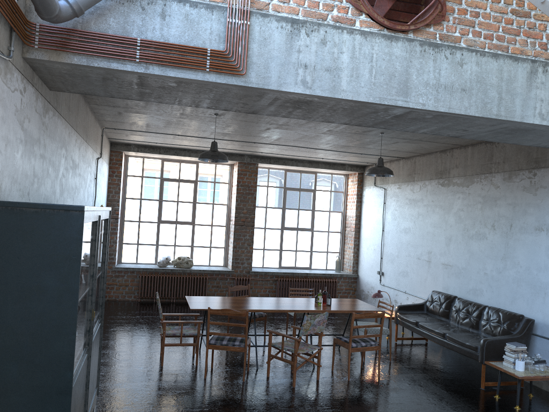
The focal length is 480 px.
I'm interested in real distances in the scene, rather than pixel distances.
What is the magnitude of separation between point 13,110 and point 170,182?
936 centimetres

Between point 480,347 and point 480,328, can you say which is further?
point 480,328

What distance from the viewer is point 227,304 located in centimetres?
737

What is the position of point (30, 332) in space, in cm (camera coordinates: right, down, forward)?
(-165, 86, 322)

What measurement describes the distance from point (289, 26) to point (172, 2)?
103cm

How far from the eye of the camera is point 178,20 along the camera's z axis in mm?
4010

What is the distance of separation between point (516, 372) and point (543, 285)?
5.23 ft

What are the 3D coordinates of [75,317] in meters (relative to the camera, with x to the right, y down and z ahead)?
(-1.38, 0.77, 3.29)

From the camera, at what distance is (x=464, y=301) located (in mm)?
8379

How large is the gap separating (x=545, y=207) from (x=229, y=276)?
772 centimetres

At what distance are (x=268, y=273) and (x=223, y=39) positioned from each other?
9185 millimetres

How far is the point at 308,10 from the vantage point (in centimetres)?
442

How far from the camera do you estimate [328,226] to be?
46.1ft

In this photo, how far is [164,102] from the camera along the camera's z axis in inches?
196

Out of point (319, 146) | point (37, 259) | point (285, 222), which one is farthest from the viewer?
point (285, 222)

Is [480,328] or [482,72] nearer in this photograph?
[482,72]

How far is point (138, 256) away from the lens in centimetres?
1269

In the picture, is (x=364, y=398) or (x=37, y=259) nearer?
(x=37, y=259)

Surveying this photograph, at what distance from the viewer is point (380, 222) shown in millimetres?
12267

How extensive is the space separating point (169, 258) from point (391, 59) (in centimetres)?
930

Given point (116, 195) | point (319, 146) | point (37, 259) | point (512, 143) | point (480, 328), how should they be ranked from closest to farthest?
point (37, 259)
point (512, 143)
point (480, 328)
point (319, 146)
point (116, 195)

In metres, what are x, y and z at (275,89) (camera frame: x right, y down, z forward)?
(0.01, -1.03, 4.22)

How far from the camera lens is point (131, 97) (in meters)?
4.84
